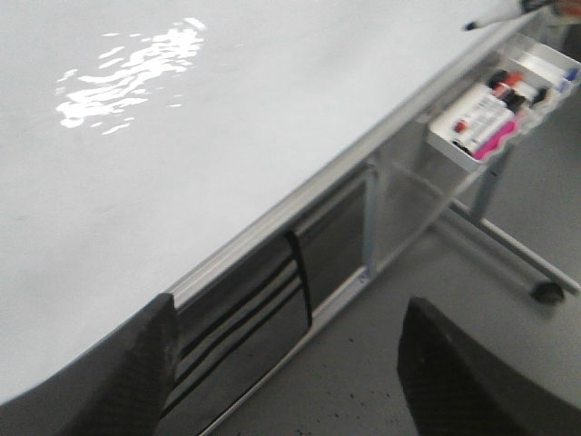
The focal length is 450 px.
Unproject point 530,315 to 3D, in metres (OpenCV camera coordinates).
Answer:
(0.613, 0.296, 1.157)

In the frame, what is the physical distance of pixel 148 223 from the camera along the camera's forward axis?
0.330 meters

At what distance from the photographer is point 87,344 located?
320 millimetres

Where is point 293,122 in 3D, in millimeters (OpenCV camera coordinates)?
(2, -65, 378)

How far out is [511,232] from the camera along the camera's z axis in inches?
50.72

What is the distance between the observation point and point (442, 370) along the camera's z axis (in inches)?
3.49

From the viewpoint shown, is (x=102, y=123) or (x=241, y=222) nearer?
(x=102, y=123)

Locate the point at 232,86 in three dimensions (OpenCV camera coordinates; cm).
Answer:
(-4.5, -8.7, 34.7)

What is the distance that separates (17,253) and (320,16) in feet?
0.940

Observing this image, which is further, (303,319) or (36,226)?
(303,319)

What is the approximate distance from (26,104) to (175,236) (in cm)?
13.1

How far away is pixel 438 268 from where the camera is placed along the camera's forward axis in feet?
4.105

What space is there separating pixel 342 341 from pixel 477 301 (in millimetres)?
376

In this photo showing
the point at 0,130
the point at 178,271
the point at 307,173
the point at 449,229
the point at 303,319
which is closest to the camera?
the point at 0,130

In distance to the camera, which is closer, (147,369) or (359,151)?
(147,369)

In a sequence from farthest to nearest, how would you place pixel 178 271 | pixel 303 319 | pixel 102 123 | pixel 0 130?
pixel 303 319 > pixel 178 271 > pixel 102 123 > pixel 0 130

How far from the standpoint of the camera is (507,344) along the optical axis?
1119 mm

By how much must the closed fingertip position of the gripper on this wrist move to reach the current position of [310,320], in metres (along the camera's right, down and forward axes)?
(0.029, 0.151, 0.568)

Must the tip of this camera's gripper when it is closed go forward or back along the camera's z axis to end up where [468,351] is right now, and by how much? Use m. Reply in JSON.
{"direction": "back", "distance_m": 0.030}

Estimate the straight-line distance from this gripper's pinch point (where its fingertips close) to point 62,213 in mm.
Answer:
241

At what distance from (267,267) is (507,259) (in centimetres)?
98.6

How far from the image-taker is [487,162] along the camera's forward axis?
57.9 centimetres

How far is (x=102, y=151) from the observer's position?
12.15 inches

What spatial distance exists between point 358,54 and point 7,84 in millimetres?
270

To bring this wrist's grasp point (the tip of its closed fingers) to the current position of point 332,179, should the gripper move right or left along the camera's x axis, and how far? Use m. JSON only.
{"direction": "right", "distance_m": 0.038}

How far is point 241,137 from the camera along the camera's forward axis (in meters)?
0.357

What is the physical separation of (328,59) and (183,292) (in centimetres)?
22.7
